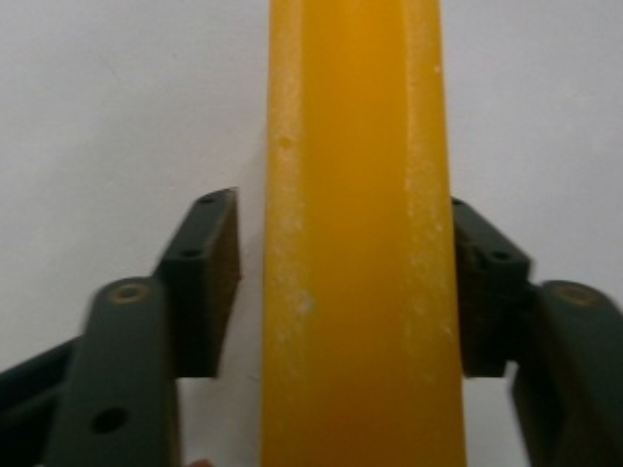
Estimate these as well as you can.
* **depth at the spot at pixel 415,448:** 69 millimeters
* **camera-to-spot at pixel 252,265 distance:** 128 millimeters
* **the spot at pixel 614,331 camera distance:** 66 millimeters
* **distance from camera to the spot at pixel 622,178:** 143 millimeters
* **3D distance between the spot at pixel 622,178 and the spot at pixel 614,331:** 101 millimeters
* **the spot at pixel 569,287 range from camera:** 76 millimeters
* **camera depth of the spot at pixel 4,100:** 129 millimeters
